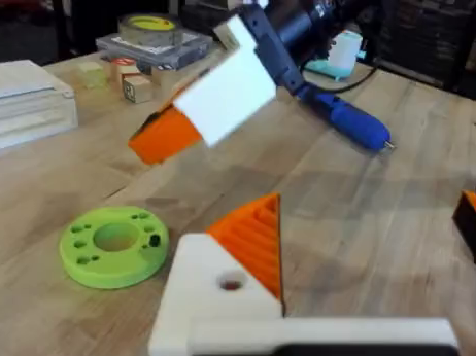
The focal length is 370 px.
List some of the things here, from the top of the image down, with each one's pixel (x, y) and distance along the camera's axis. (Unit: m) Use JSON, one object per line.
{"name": "tape roll", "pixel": [144, 30], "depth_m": 0.656}
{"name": "clear plastic case", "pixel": [194, 46], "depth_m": 0.726}
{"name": "teal and white device", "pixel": [344, 51], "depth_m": 0.768}
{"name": "wooden letter block", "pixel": [136, 89], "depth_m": 0.555}
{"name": "green plastic disc", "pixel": [119, 247], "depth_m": 0.345}

